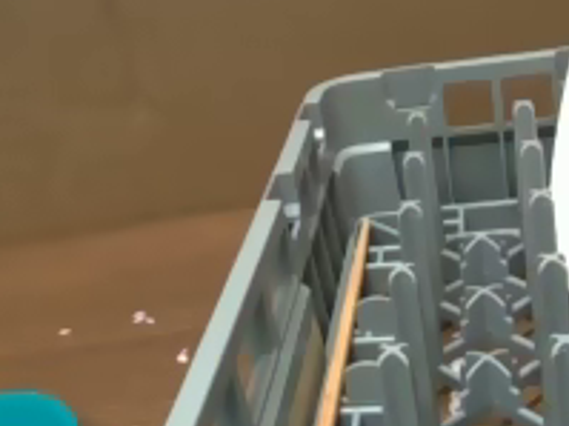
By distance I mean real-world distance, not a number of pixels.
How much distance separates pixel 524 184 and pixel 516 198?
0.347 ft

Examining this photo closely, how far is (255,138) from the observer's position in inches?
24.81

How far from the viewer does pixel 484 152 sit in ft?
1.735

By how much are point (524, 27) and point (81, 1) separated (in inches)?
11.12

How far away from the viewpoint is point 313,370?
1.328 ft

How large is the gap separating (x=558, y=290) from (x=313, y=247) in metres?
0.143

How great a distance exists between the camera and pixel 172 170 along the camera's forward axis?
64.4cm

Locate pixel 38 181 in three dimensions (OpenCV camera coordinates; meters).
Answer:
(-0.172, -0.022, 0.656)

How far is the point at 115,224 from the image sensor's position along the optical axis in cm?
66.3

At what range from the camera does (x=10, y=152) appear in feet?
2.128

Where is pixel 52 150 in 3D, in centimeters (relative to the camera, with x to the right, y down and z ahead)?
(-16.0, -4.3, 64.5)

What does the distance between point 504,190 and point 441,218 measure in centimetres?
4.0

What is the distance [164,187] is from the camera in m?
0.650

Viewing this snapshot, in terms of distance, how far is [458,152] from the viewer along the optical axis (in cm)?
53.2

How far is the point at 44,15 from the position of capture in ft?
1.981

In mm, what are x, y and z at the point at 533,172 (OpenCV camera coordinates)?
(125, -20, 465)

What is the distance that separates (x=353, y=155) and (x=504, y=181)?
0.291 feet
